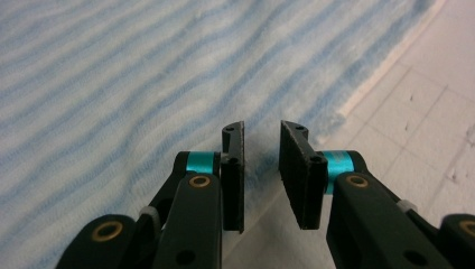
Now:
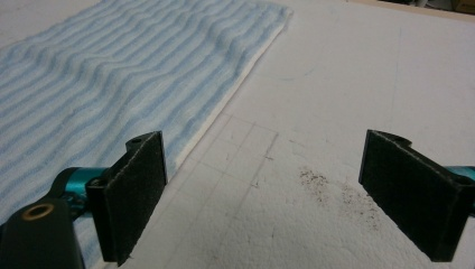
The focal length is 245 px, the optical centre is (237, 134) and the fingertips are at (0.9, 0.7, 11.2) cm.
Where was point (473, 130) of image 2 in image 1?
out of view
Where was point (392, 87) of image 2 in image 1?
out of view
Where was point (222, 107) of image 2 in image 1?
[401, 52]
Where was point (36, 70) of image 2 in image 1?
out of view
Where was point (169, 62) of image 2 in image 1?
out of view
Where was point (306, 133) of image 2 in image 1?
out of view
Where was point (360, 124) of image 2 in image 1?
out of view
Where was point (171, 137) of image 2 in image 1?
[331, 79]
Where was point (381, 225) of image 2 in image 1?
out of view
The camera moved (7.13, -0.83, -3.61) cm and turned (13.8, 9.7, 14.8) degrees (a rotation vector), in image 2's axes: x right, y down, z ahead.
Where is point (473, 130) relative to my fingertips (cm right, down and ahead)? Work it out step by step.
In image 1: out of view, so can't triangulate
Depth by eye: about 18.0 cm
Right of the camera: about 17.6 cm
Down from the camera: about -0.3 cm
From the fingertips = (right, down, depth) - fingertips = (17.6, -0.3, 18.0) - (0.9, 0.7, 11.2) = (16.7, -1.0, 6.8) cm
Is that point where the fingertips would close? no
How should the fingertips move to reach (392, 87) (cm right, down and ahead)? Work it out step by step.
In image 1: out of view, so can't triangulate
Depth by eye: about 21.2 cm
Right of the camera: about 13.6 cm
Down from the camera: about -4.0 cm
From the fingertips = (right, down, depth) - fingertips = (13.6, -4.0, 21.2) - (0.9, 0.7, 11.2) = (12.7, -4.7, 10.0) cm
Is that point where the fingertips would close? no
